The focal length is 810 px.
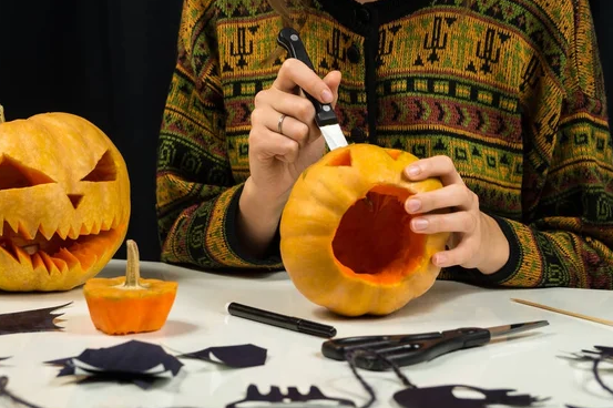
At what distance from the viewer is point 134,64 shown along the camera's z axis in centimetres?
187

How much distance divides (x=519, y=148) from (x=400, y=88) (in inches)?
8.6

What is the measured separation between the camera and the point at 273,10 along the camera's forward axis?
1.37 m

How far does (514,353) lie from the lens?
31.0 inches

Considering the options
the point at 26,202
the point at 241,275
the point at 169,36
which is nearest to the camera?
the point at 26,202

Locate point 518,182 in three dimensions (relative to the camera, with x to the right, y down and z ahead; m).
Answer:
(0.35, -0.04, 1.34)

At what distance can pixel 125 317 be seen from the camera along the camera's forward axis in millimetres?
836

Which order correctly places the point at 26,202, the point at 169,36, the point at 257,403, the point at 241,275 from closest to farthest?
1. the point at 257,403
2. the point at 26,202
3. the point at 241,275
4. the point at 169,36

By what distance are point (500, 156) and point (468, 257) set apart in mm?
379

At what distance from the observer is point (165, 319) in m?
0.88

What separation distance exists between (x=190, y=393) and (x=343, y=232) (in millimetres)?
399

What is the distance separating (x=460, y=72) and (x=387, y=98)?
0.12 metres

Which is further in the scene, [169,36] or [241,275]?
[169,36]

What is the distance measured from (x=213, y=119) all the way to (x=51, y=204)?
46cm

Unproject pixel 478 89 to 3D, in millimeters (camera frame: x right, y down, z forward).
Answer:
(278, -186, 1315)

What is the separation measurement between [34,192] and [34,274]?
110 mm

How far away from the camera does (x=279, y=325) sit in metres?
0.87

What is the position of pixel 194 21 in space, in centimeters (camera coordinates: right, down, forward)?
(-20, -32, 143)

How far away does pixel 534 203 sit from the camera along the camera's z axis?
1.38 m

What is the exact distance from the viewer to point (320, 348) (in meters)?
0.79

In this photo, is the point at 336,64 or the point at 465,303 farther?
the point at 336,64

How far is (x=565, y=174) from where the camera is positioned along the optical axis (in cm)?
133

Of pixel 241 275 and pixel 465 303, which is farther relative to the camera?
pixel 241 275
